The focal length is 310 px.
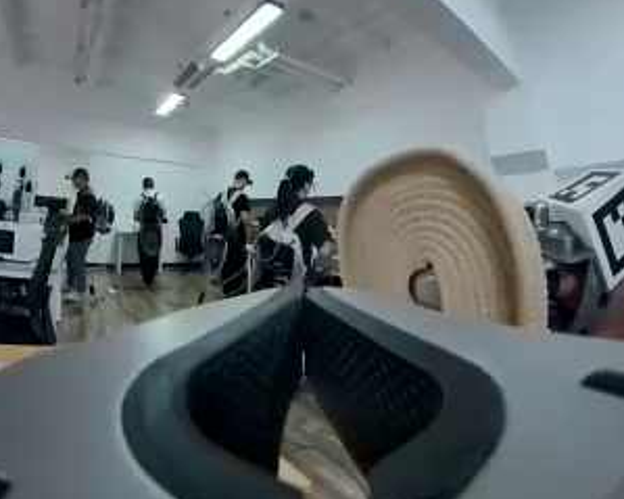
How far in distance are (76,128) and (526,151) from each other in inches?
262.67

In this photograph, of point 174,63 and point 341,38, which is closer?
point 341,38

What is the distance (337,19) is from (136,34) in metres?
2.740

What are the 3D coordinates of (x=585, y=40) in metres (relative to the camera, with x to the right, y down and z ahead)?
(1.971, -1.257, 1.466)

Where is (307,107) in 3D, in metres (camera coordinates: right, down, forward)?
(-0.046, -1.872, 3.894)

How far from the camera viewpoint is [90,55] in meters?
3.341

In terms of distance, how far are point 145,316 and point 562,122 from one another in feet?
13.902

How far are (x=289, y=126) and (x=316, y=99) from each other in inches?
24.47

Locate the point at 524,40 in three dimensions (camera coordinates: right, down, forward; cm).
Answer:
(168.1, -144.3, 177.3)

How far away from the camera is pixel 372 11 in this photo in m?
2.398

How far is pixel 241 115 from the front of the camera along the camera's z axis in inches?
206.97

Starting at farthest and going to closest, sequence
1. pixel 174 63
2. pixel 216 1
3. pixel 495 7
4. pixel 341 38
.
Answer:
pixel 174 63 > pixel 341 38 > pixel 216 1 > pixel 495 7

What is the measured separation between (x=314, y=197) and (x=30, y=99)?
5390 millimetres

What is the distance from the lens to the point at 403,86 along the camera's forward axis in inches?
112.33

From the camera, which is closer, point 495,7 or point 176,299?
point 495,7

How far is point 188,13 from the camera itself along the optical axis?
267.7 centimetres

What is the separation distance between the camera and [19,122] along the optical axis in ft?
13.170

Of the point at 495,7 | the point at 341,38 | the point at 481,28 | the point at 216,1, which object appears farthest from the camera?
the point at 341,38

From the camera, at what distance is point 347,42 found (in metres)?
2.991

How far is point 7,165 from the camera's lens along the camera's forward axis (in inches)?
170.07

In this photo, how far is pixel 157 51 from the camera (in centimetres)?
349.5

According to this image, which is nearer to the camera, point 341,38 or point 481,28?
point 481,28

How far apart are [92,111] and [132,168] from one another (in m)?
1.339
